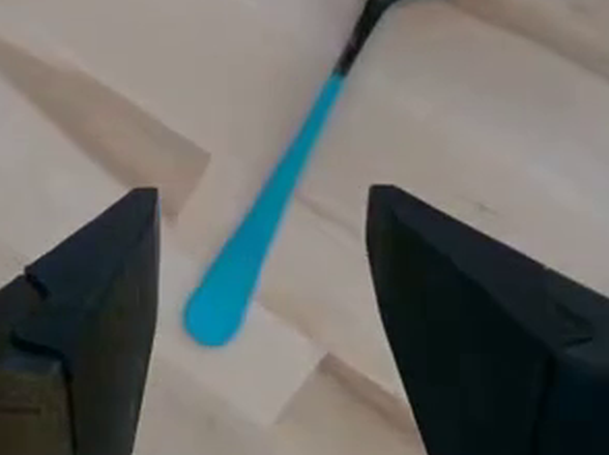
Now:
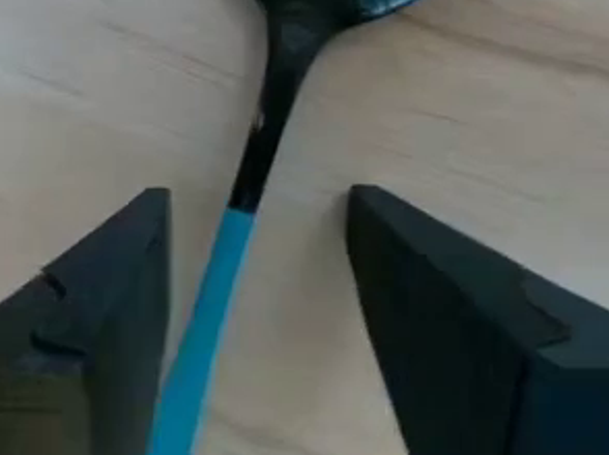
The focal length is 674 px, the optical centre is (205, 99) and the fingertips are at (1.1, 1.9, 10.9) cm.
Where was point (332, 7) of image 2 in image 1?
out of view
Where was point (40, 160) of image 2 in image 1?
[238, 39]
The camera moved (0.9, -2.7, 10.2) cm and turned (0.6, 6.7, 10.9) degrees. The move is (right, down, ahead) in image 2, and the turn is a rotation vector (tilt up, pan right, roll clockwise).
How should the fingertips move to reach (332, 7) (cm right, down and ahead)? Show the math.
Match in image 1: out of view, so can't triangulate
Depth by eye ≈ 9.3 cm
Right of the camera = (x − centre x) × depth / focal length = (332 − 205) × 9.3 / 674 = 1.8 cm
Down from the camera = (y − centre y) × depth / focal length = (7 − 99) × 9.3 / 674 = -1.3 cm
From the fingertips = (right, down, depth) − fingertips = (1.8, -1.3, 9.3) − (1.1, 1.9, 10.9) = (0.7, -3.2, -1.6) cm
Is that point where the fingertips would close? no
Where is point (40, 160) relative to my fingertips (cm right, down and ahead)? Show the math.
Match in image 1: (238, 39)
Lens distortion: small
With the camera's turn undone = (238, 39) rotated by (-0.6, -6.7, -10.9) degrees = (148, 48)
Parallax in y = 48 − 160 = -112 px
Pixels from centre = 48 − 99 = -51 px
Depth = (focal length × move down − pixels from centre × move ahead) / parallax = (674 × (-2.7) − (-51) × 10.2) / (-112) = (-1819.8 − (-520.2)) / (-112) = -1299.6 / (-112) = 11.6 cm
Right of the camera = (x − centre x) × depth / focal length = (40 − 205) × 11.6 / 674 = -2.8 cm
Down from the camera = (y − centre y) × depth / focal length = (160 − 99) × 11.6 / 674 = 1.0 cm
From the fingertips = (right, down, depth) − fingertips = (-2.8, 1.0, 11.6) − (1.1, 1.9, 10.9) = (-3.9, -0.9, 0.7) cm
Is that point where the fingertips would close? maybe
